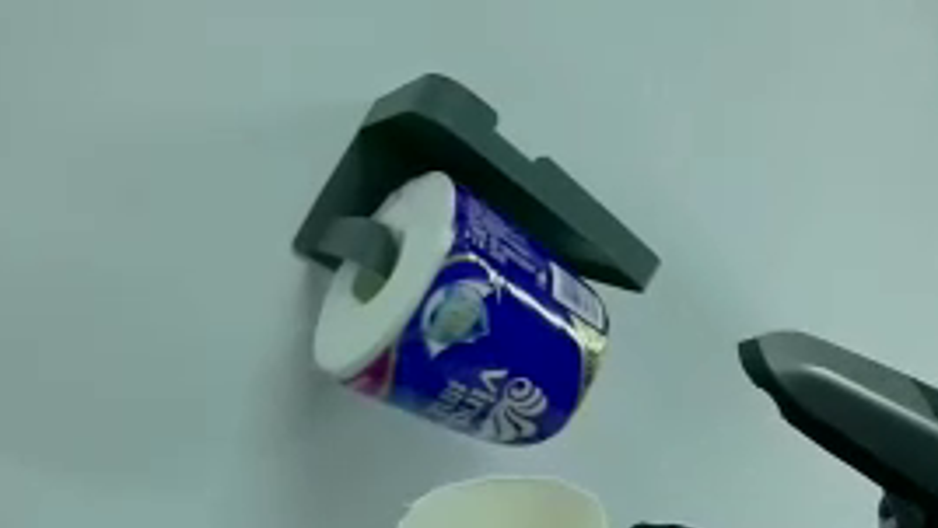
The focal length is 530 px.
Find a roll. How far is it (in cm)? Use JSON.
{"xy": [481, 333], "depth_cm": 19.9}
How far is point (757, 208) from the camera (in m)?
0.473
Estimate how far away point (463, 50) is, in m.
0.303
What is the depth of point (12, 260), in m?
0.210
